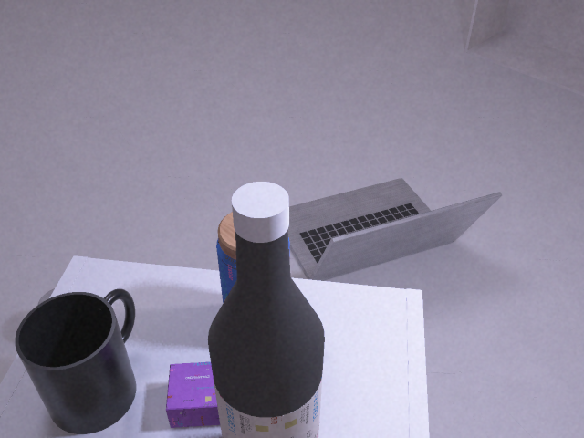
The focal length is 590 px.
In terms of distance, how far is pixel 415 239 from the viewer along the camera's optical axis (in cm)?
109.8

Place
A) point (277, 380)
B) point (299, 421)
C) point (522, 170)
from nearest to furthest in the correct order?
point (277, 380), point (299, 421), point (522, 170)

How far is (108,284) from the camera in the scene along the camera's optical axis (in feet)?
2.173

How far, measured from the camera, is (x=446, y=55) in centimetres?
184.9

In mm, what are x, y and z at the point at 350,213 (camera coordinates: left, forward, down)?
(-127, 1266, -13)

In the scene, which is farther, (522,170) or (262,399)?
(522,170)

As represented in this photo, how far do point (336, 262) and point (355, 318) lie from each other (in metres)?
0.426

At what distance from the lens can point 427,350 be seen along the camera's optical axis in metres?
1.015

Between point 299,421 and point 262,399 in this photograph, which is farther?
point 299,421

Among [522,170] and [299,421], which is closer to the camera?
[299,421]

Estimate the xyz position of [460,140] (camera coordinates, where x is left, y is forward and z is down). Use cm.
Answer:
(-42.7, 149.6, -20.0)

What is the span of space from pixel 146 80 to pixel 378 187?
81.6cm

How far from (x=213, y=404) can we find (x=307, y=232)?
72.5 cm

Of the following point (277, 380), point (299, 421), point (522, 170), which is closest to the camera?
point (277, 380)

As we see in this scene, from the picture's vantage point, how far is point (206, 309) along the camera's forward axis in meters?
0.635

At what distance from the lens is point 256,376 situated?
1.151 ft

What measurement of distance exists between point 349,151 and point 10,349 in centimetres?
87.2

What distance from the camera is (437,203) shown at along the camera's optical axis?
51.50 inches

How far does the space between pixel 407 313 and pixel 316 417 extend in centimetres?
24.4

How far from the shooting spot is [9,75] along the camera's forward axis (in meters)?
1.757

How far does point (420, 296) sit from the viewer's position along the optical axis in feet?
2.133

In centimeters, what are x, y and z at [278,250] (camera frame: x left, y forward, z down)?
(0.7, 31.4, 1.7)

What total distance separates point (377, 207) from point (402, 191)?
0.085 metres
